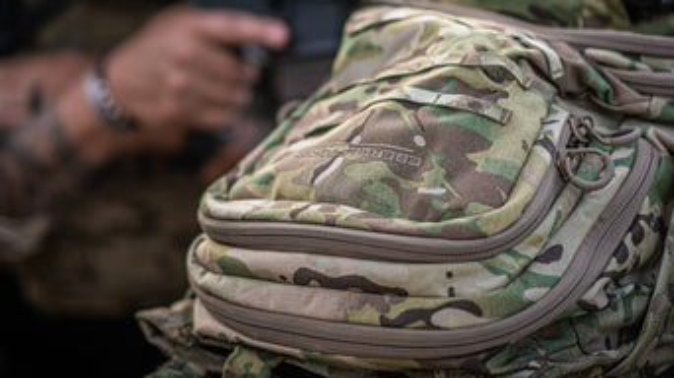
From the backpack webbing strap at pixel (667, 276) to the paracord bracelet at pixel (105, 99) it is 69cm.
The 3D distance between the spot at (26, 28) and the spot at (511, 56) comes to 77cm.
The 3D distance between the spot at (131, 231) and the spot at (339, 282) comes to 71cm.
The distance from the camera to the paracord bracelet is 126cm.
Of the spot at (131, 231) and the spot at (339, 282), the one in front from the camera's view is the spot at (339, 282).
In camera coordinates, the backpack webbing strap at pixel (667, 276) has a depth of 72cm.
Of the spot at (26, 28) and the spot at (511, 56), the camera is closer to the spot at (511, 56).
